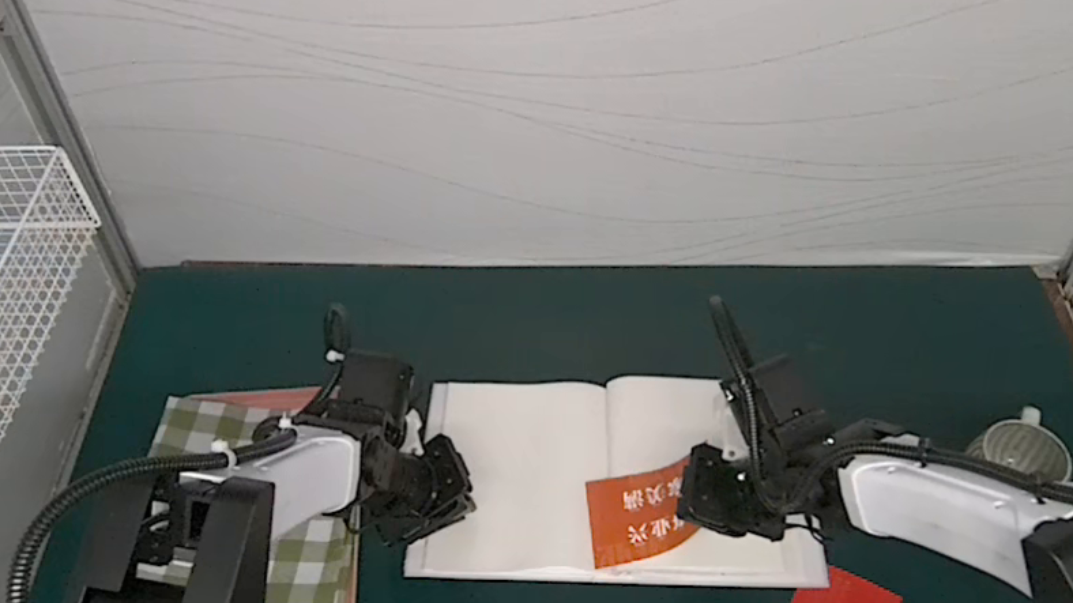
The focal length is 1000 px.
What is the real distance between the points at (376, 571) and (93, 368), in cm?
47.5
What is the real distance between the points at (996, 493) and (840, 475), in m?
0.120
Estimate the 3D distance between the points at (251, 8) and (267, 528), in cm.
63.9
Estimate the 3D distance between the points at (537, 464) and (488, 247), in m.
0.315
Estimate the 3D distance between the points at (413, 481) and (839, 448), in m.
0.372
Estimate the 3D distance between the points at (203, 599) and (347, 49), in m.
0.685
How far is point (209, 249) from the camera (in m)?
1.226
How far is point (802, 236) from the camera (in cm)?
123.1
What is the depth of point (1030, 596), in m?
0.535
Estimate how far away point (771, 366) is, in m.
0.784
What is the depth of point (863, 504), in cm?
69.0
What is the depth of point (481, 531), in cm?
100.1
